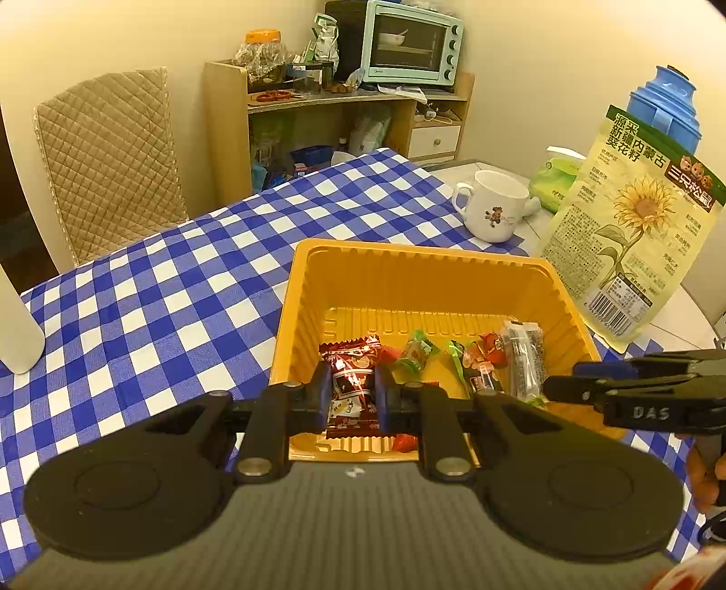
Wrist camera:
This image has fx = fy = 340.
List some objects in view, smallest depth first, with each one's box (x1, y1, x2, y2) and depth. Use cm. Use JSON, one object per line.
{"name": "clear plastic snack packet", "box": [502, 321, 547, 402], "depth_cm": 28.8}
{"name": "green candy wrapper", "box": [396, 329, 439, 377], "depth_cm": 29.0}
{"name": "yellow plastic basket", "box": [270, 239, 599, 462], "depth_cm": 33.8}
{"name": "white mug", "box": [451, 170, 541, 243], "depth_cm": 41.0}
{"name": "green tissue pack", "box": [529, 146, 585, 213], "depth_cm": 55.1}
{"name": "beige quilted chair", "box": [35, 68, 188, 266], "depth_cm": 71.5}
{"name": "plastic jar with orange lid", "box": [232, 29, 289, 84], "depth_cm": 82.0}
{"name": "wooden cabinet", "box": [204, 62, 474, 205], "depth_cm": 128.5}

